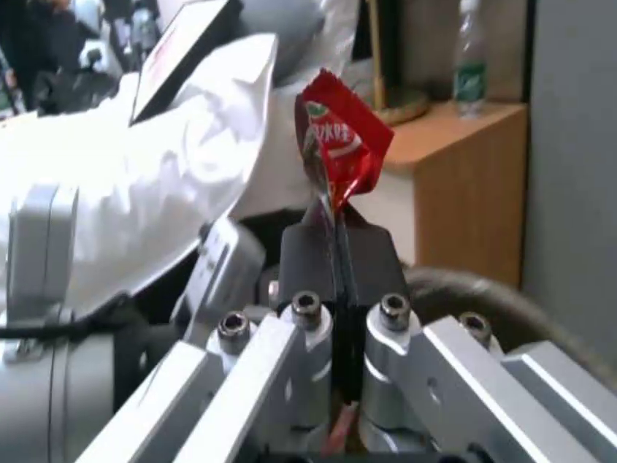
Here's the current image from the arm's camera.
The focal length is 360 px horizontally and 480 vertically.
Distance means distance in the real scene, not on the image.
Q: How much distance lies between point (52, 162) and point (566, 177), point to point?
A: 100.1 cm
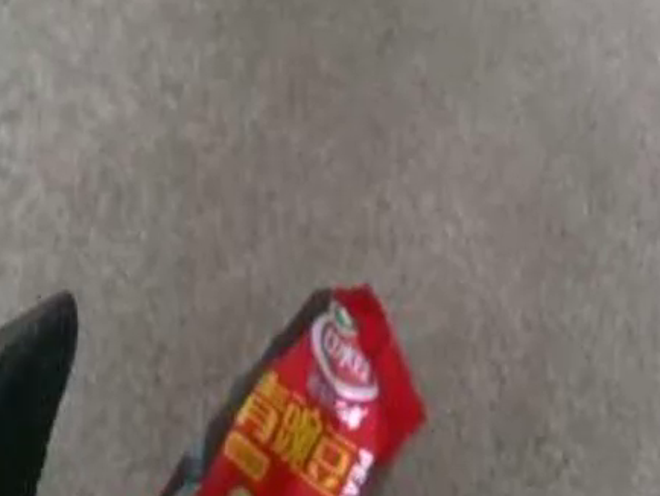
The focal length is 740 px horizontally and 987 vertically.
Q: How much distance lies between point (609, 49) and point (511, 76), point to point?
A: 3.3 cm
